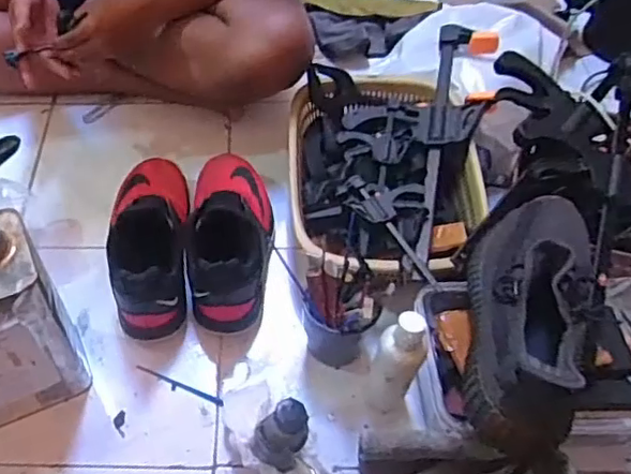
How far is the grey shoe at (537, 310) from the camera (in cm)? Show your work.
Edge pixels: (534, 198), (529, 457)
True size across the line of sight ≈ 25.6 cm
Size in pixels = sqrt((534 - 529)^2 + (457 - 198)^2) = 259 px
Focal length ≈ 630 px
Depth = focal length * true size / size in pixels = 630 * 25.6 / 259 = 62.3 cm
